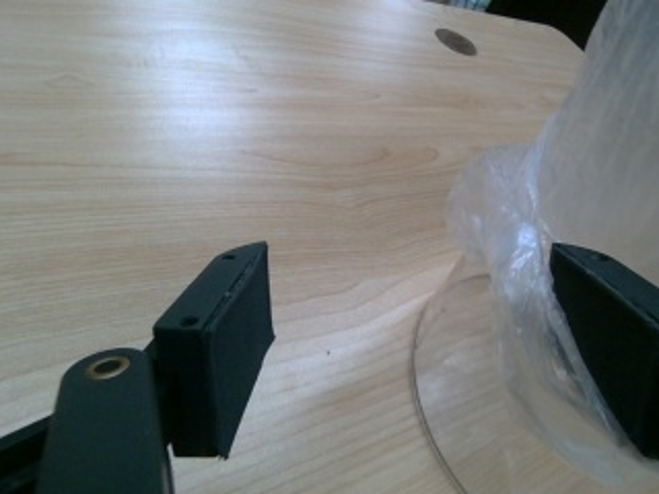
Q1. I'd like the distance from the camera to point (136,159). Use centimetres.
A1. 23 centimetres.

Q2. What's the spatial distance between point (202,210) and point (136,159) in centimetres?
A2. 4 centimetres.

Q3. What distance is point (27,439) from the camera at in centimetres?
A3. 6 centimetres.

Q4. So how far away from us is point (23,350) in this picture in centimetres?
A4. 16 centimetres.

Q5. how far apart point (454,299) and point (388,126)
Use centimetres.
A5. 14 centimetres.

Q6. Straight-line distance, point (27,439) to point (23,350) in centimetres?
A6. 12 centimetres.

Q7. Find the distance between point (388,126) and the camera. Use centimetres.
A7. 31 centimetres.

